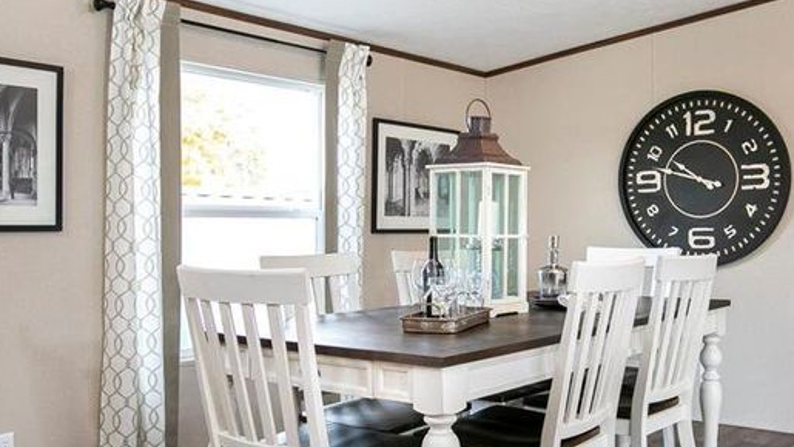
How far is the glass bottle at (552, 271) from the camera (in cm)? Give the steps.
Edges: (552, 235), (552, 300)
True size ~ 25.6 cm
Size in pixels = 300 - 235 = 65 px
Focal length ~ 830 px
Depth = focal length * true size / size in pixels = 830 * 25.6 / 65 = 326.9 cm
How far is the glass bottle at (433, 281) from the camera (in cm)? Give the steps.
Edges: (435, 235), (431, 317)
True size ~ 26.4 cm
Size in pixels = sqrt((435 - 431)**2 + (317 - 235)**2) = 82 px
Depth = focal length * true size / size in pixels = 830 * 26.4 / 82 = 267.2 cm
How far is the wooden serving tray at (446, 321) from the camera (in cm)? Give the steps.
Edges: (401, 325), (491, 318)
True size ~ 27.7 cm
Size in pixels = sqrt((491 - 401)**2 + (325 - 318)**2) = 90 px
Depth = focal length * true size / size in pixels = 830 * 27.7 / 90 = 255.5 cm
